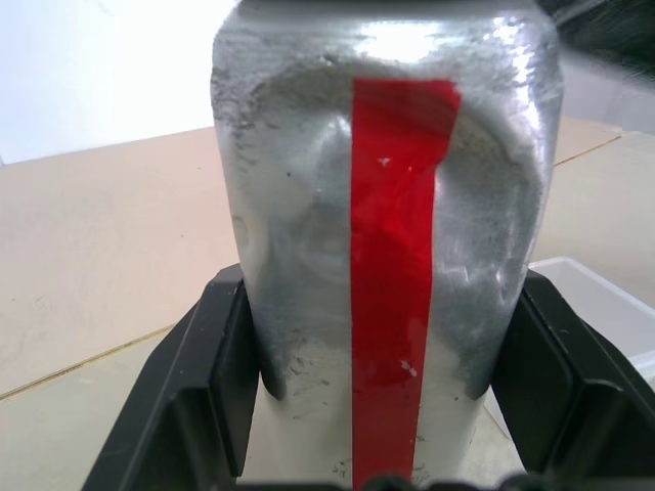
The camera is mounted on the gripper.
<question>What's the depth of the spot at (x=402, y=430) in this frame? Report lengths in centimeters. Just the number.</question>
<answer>7.5</answer>
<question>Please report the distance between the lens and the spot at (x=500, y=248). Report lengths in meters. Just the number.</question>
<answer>0.061</answer>
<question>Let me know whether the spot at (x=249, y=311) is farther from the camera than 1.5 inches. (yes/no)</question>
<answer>yes</answer>
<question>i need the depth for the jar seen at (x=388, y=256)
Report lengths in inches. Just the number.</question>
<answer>2.3</answer>
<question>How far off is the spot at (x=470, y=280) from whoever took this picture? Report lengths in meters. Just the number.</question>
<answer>0.062</answer>
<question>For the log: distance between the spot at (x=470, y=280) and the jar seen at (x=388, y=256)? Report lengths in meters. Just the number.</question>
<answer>0.014</answer>
